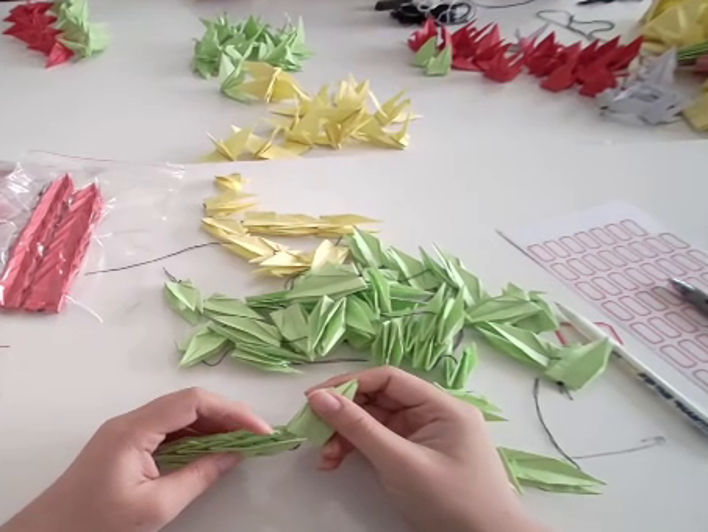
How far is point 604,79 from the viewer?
2.246ft

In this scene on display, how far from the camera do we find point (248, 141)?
0.500m

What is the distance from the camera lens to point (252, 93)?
0.601 meters

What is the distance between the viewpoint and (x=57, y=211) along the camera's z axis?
1.221 feet

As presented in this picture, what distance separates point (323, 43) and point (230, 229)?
1.568 feet

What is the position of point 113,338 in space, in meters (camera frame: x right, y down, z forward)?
(-0.162, 0.065, 0.314)

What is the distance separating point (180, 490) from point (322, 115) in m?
0.464

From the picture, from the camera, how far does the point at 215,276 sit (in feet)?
1.233

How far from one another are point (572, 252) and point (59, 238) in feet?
1.317

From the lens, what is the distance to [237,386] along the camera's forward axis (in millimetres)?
314

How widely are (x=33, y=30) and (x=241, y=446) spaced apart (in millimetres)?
792

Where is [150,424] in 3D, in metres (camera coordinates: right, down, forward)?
(-0.092, 0.100, 0.212)

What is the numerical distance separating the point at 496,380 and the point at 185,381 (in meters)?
0.199

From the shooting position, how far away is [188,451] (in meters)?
0.242

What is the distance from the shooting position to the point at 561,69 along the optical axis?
0.698 m

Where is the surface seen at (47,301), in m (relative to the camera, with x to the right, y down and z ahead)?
(-0.216, 0.030, 0.312)

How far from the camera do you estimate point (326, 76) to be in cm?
65.3
